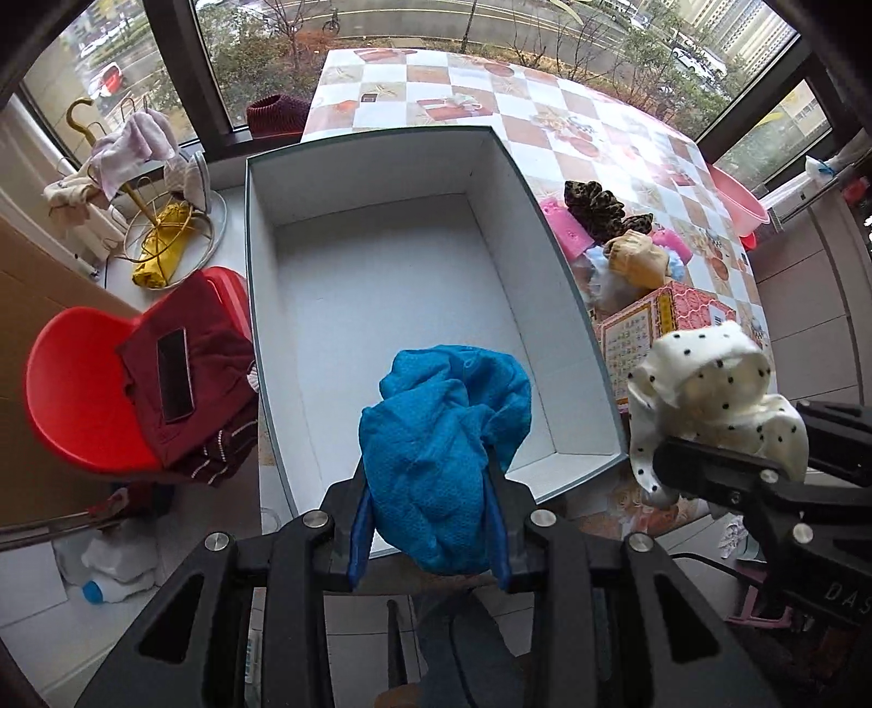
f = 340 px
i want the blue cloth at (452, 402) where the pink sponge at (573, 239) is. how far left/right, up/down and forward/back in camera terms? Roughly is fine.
Right 6 inches; up 6 inches; forward 8 inches.
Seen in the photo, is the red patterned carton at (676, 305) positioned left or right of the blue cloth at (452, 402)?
Right.
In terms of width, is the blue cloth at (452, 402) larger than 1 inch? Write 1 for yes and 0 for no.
1
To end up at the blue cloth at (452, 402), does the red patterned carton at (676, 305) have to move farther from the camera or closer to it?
Closer.
